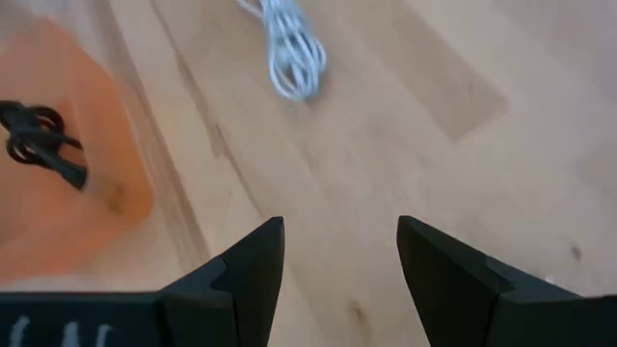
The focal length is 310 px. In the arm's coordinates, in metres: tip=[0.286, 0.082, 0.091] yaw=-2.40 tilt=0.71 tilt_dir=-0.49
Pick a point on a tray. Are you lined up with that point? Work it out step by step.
Tray: pixel (67, 201)
Where the gripper would land if it went straight down: (368, 247)
Offset right in the picture ≈ -0.250 m
Offset up in the picture ≈ 0.041 m
Picture right, in the arm's axes = (cos(yaw), sin(yaw)) = (cos(-2.40), sin(-2.40)) = (-0.737, -0.675)
Picture up, in the arm's axes = (-sin(yaw), cos(yaw)) = (0.675, -0.737)
Move = offset right × picture right + offset up × picture up = -0.250 × (-0.737, -0.675) + 0.041 × (0.675, -0.737) = (0.212, 0.139) m
Goal = tip + move = (0.286, 0.082) + (0.212, 0.139) = (0.498, 0.221) m
Length of the move = √(0.212² + 0.139²) = 0.254 m
Lined up (within 0.02 m)? 0.254 ≥ 0.02, so no
